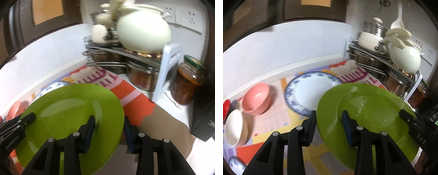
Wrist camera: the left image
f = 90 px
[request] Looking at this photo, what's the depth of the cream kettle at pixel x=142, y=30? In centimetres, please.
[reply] Around 14.2 centimetres.
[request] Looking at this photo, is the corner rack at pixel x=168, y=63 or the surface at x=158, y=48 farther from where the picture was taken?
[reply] The surface at x=158, y=48 is deeper.
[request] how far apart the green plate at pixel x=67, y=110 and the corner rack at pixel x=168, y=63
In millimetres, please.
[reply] Estimated: 210 millimetres.
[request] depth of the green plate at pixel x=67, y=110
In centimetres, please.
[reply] Approximately 14.7 centimetres.
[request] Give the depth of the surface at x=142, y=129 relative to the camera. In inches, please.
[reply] Its depth is about 7.1 inches.
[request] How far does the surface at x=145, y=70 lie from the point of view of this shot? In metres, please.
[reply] Looks like 0.226 metres.
